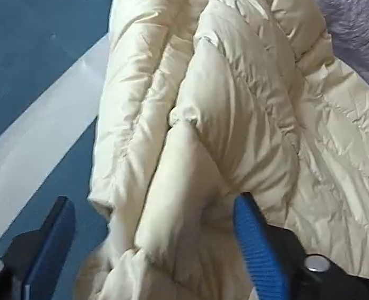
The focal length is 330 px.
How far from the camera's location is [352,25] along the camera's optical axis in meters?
0.369

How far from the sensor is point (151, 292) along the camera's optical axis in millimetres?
96

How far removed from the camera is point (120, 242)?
0.327 feet

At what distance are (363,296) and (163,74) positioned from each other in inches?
4.23

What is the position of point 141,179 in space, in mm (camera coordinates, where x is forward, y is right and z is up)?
(107, -14, -10)

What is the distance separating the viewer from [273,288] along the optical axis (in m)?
0.079

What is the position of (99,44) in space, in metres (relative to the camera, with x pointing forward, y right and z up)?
(0.177, -0.049, 0.060)

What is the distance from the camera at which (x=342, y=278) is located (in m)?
0.074

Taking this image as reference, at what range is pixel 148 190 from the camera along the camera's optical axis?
10.9 cm

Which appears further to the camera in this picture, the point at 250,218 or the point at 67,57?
the point at 67,57

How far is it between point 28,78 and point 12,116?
0.023 meters

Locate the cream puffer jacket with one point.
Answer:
(241, 113)

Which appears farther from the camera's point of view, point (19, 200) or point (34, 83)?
point (34, 83)

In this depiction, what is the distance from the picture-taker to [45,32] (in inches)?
6.08

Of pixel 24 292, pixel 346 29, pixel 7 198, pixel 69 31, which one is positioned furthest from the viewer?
pixel 346 29

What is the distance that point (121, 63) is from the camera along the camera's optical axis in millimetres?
131

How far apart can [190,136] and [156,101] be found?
19mm
